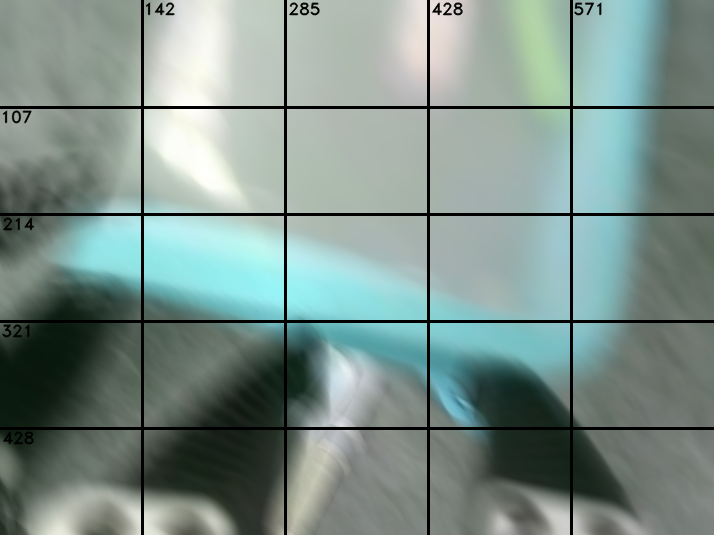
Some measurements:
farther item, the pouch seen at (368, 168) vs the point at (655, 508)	the point at (655, 508)
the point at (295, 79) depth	19.2 cm
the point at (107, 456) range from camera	25.1 cm
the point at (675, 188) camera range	21.9 cm
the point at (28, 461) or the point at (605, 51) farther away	the point at (605, 51)
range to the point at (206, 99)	19.3 cm
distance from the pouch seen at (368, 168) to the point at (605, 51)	10.0 cm
